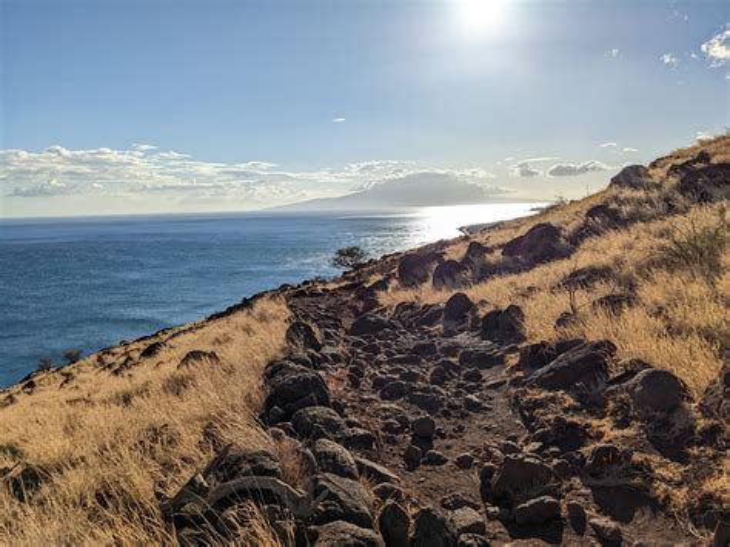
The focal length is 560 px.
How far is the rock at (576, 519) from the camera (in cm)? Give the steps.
Edge pixels: (574, 500), (580, 535)
Real span: about 29.1 cm
Span in pixels = sqrt((580 - 574)^2 + (535 - 500)^2) = 36 px
Depth = focal length * real span / span in pixels = 560 * 29.1 / 36 = 452.7 cm
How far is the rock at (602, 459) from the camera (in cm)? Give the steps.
Edge pixels: (585, 462), (622, 462)
Real span: about 34.3 cm
Span in pixels = 622 - 585 = 37 px
Depth = focal length * real span / span in pixels = 560 * 34.3 / 37 = 519.1 cm
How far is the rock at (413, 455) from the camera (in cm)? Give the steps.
Edge pixels: (412, 444), (412, 468)
Real span: about 26.2 cm
Span in pixels = 468 - 444 = 24 px
Depth = focal length * real span / span in pixels = 560 * 26.2 / 24 = 611.3 cm
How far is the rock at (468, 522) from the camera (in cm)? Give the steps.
Edge pixels: (452, 520), (485, 520)
Real span: about 27.5 cm
Span in pixels = 485 - 452 = 33 px
Depth = focal length * real span / span in pixels = 560 * 27.5 / 33 = 466.7 cm
